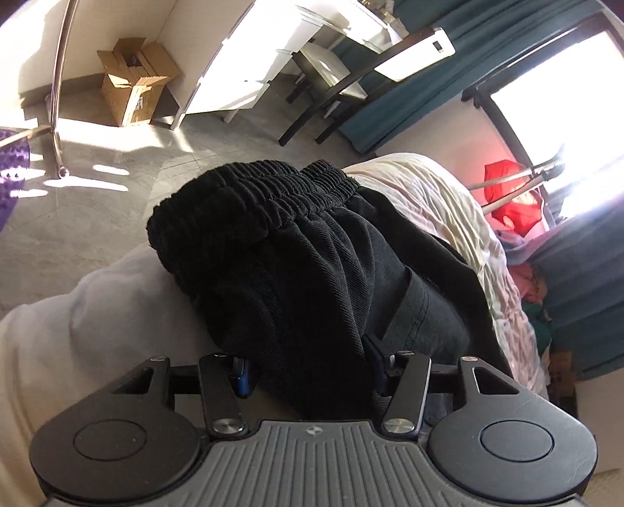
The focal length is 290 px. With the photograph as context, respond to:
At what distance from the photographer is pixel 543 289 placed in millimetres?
1461

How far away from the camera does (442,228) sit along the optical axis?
51.3 centimetres

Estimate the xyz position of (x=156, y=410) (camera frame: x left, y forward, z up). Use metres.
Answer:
(0.041, 0.061, -0.035)

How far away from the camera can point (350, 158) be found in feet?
5.852

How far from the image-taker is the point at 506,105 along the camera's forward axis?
1.363 metres

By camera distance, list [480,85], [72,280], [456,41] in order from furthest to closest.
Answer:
[480,85]
[456,41]
[72,280]

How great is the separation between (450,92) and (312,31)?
1031 millimetres

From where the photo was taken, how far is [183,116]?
0.944 metres

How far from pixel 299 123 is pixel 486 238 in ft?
3.413

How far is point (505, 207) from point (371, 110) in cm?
102.3

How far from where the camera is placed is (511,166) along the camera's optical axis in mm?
1211

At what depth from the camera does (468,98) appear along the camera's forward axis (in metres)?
1.392

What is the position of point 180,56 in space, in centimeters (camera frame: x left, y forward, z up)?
(51.5, 78.8, 82.5)

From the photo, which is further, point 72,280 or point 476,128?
point 476,128

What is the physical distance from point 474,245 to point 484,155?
134.6 cm

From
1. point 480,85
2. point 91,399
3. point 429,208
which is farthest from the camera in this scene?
point 480,85

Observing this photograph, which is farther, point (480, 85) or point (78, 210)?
point (480, 85)

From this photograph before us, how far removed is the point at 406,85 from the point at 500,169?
76.7 cm

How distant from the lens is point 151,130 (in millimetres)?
910

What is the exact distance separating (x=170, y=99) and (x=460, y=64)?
158.5 centimetres

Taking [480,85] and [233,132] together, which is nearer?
[233,132]

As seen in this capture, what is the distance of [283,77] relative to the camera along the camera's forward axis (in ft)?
5.440

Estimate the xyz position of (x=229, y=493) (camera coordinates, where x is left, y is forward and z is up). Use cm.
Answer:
(1.6, 4.0, -4.0)
